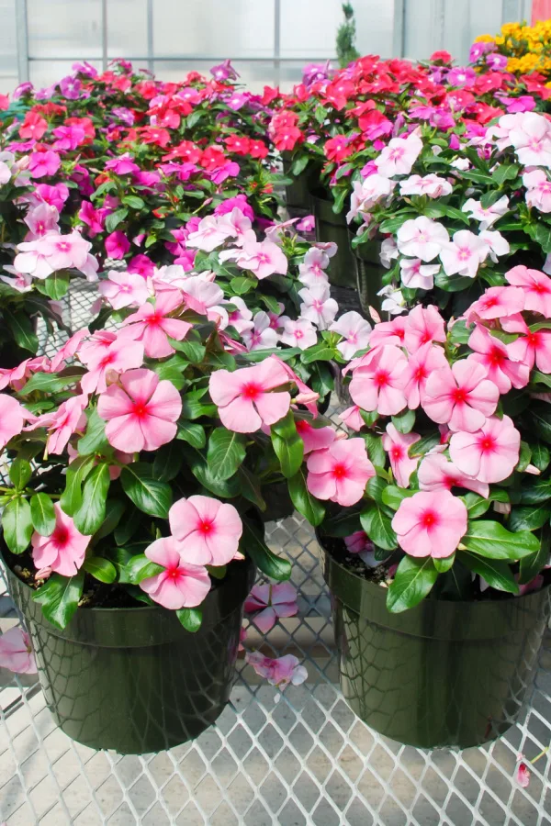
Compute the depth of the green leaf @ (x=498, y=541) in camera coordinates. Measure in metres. 0.77 m
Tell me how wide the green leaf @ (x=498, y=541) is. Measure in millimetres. 22 mm
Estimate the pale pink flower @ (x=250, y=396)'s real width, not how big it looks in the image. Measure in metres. 0.05 m
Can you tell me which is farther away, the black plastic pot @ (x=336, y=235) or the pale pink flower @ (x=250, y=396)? the black plastic pot
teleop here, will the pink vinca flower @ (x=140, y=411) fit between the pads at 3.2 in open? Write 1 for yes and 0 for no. 1
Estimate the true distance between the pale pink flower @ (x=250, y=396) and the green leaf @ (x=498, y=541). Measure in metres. 0.18 m
